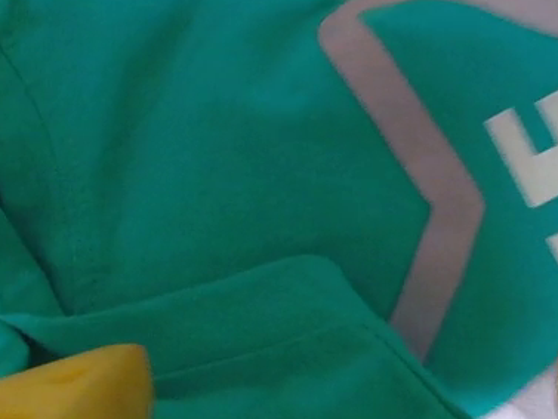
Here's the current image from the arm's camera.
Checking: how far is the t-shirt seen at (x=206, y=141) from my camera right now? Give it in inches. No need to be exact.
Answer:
About 6 inches from the camera.
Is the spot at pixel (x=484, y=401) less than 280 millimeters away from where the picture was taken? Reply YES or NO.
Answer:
YES.
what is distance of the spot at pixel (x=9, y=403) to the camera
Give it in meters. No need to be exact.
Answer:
The camera is 0.08 meters from the spot at pixel (x=9, y=403).
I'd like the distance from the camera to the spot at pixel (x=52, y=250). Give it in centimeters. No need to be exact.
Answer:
I'd say 15 centimeters.
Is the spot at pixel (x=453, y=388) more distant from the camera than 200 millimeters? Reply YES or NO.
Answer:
NO.
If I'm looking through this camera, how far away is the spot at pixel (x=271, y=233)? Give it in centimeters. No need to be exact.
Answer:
It's 13 centimeters away.
